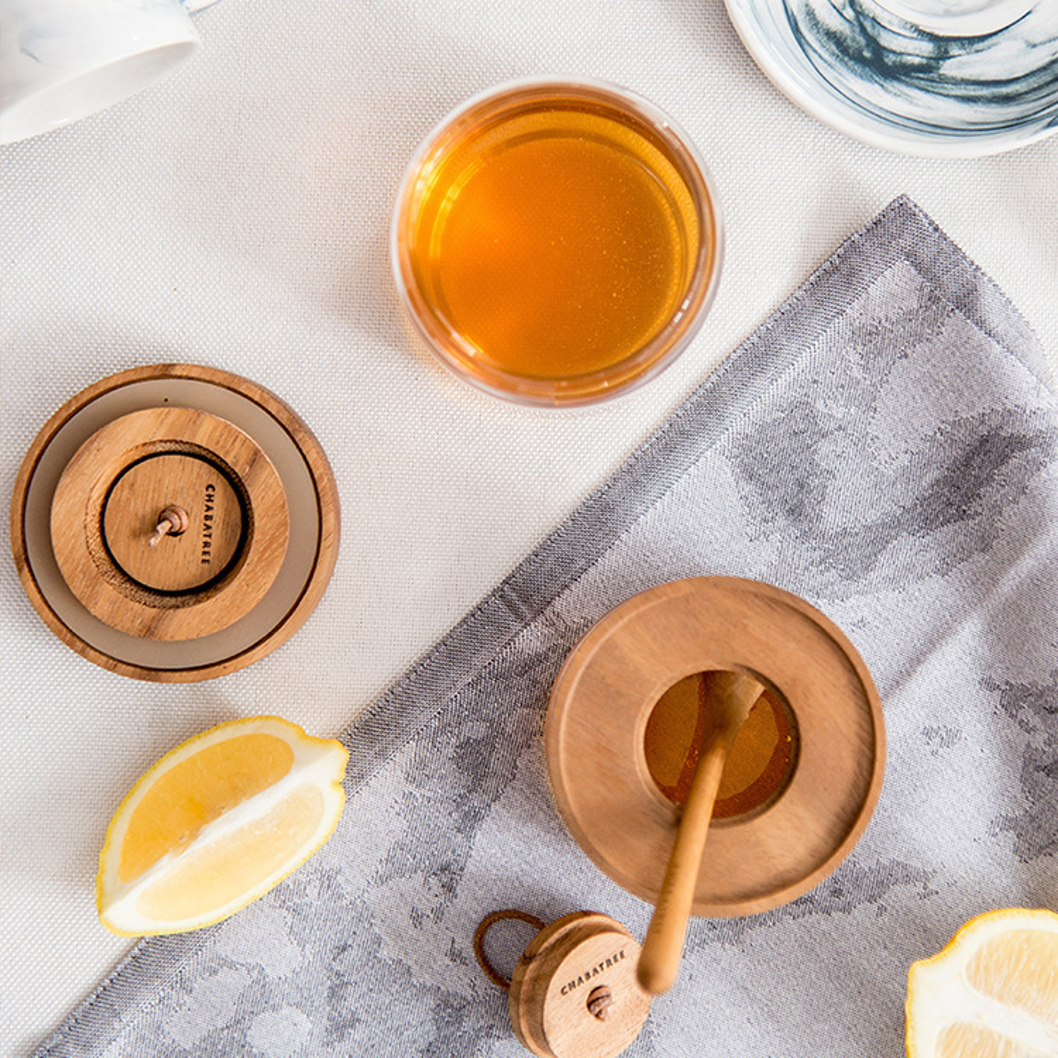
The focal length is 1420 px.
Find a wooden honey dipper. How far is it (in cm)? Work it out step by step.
Location: (693, 830)
Edge pixels: (651, 993), (735, 675)
Size in the image = sqrt((735 - 651)^2 + (993 - 675)^2) = 329 px
Actual size: about 7.5 cm
Depth = focal length * actual size / size in the image = 1420 * 7.5 / 329 = 32.4 cm
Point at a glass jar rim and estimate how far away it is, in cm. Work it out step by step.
Location: (641, 356)
Edge pixels: (497, 395), (646, 99)
Size in the image = sqrt((646 - 497)^2 + (395 - 99)^2) = 331 px
Actual size: about 8.1 cm
Depth = focal length * actual size / size in the image = 1420 * 8.1 / 331 = 34.7 cm
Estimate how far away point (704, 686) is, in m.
0.364
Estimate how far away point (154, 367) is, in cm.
36.2
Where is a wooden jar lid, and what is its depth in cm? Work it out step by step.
Location: (680, 653)
Edge pixels: (556, 682), (875, 800)
Size in the image = sqrt((875 - 556)^2 + (800 - 682)^2) = 340 px
Actual size: about 8.3 cm
Depth = focal length * actual size / size in the image = 1420 * 8.3 / 340 = 34.7 cm
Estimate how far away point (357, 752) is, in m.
0.378
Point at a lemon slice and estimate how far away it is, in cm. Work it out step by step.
Location: (217, 824)
Edge pixels: (99, 911), (333, 739)
Size in the image = sqrt((333 - 99)^2 + (911 - 739)^2) = 290 px
Actual size: about 7.5 cm
Depth = focal length * actual size / size in the image = 1420 * 7.5 / 290 = 36.7 cm
